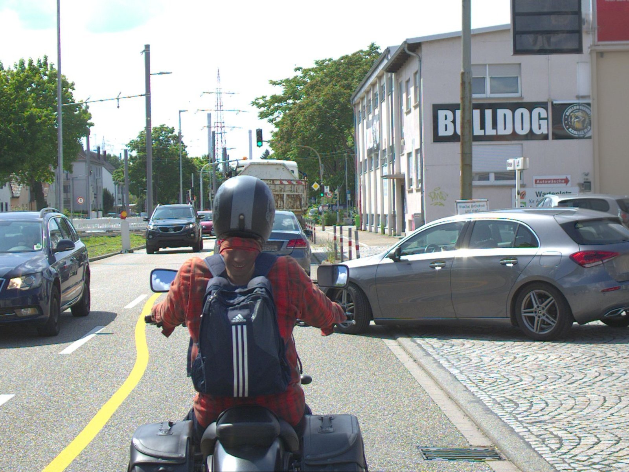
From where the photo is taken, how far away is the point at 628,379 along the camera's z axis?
11.4m

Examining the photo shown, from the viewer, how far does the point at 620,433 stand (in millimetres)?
8932

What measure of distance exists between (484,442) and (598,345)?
17.3ft

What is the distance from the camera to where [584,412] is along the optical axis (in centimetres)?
977

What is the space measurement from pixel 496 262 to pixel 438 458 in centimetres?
650

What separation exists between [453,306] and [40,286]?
5.16m

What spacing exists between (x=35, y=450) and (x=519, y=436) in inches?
126

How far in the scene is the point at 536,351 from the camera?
1382cm

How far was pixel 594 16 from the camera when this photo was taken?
83.5 feet

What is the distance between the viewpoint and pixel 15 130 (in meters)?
72.8

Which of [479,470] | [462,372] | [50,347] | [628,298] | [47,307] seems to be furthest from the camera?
[47,307]

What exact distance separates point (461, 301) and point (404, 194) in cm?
4867

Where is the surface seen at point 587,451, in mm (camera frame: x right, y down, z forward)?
(1683, 1319, 8337)

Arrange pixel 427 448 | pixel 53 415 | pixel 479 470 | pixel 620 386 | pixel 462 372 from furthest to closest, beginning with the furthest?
pixel 462 372
pixel 620 386
pixel 53 415
pixel 427 448
pixel 479 470

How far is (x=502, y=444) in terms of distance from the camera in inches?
350

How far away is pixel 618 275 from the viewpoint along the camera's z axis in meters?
14.0

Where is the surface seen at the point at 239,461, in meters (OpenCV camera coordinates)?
(-0.26, 0.78, 4.67)

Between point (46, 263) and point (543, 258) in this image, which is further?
point (46, 263)

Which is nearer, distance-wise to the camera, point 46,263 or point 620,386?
point 620,386

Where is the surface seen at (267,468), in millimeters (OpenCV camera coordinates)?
(-162, 788, 4609)

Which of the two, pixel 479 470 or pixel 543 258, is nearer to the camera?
pixel 479 470

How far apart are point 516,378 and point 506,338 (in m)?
3.49

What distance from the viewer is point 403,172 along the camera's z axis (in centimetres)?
6339
